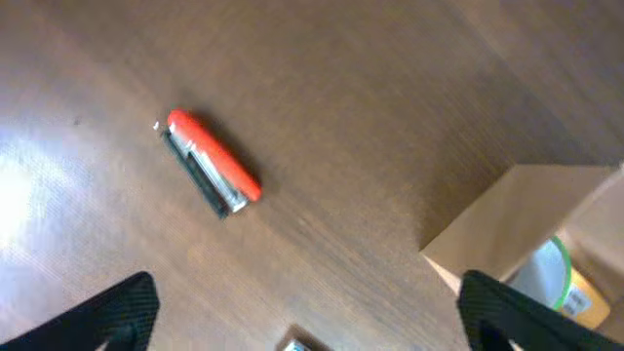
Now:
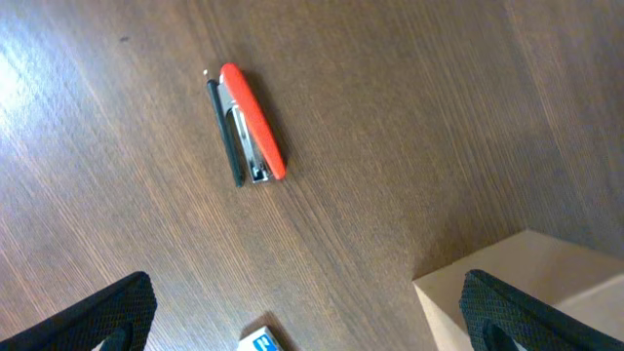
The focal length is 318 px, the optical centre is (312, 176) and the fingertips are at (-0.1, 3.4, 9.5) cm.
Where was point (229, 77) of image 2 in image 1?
[179, 122]
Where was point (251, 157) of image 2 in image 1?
[225, 188]
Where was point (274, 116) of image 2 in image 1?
[233, 143]
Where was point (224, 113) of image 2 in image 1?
[185, 157]
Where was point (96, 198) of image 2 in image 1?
[100, 271]
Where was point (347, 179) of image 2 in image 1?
[322, 177]
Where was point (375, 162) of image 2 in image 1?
[343, 152]
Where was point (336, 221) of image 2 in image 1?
[327, 220]
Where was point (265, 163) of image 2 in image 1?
[240, 189]
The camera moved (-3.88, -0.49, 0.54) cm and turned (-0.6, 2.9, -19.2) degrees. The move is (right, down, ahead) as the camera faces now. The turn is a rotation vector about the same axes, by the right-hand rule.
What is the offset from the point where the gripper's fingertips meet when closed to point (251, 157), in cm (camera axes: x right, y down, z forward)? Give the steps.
In image 1: (225, 188)
Lens distortion: small
Corrected for the turn = (225, 188) rotated by (0.6, -2.9, 19.2) degrees = (209, 152)
Shift in x = 209 - 251 = -42 px
Pixels from centre = 209 - 312 = -103 px
Depth = (focal length * move right - pixels from centre * move ahead) / shift = (318 * (-3.88) - (-103) * 0.54) / (-42) = (-1233.84 - (-55.62)) / (-42) = -1178.22 / (-42) = 28.1 cm
Right of the camera = (x - centre x) * depth / focal length = (251 - 312) * 28.1 / 318 = -5.4 cm
Down from the camera = (y - centre y) * depth / focal length = (157 - 176) * 28.1 / 318 = -1.7 cm
Offset = (right, down, depth) - fingertips = (-5.4, -1.7, 28.1) - (-0.1, 3.4, 9.5) = (-5.3, -5.1, 18.6) cm
Between the fingers? no
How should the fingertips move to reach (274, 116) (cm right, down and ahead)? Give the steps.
In image 1: (233, 143)
Lens distortion: small
Corrected for the turn = (233, 143) rotated by (0.6, -2.9, 19.2) degrees = (232, 112)
Shift in x = 232 - 274 = -42 px
Pixels from centre = 232 - 312 = -80 px
Depth = (focal length * move right - pixels from centre * move ahead) / shift = (318 * (-3.88) - (-80) * 0.54) / (-42) = (-1233.84 - (-43.2)) / (-42) = -1190.64 / (-42) = 28.3 cm
Right of the camera = (x - centre x) * depth / focal length = (274 - 312) * 28.3 / 318 = -3.4 cm
Down from the camera = (y - centre y) * depth / focal length = (116 - 176) * 28.3 / 318 = -5.3 cm
Offset = (right, down, depth) - fingertips = (-3.4, -5.3, 28.3) - (-0.1, 3.4, 9.5) = (-3.3, -8.7, 18.8) cm
Between the fingers? no
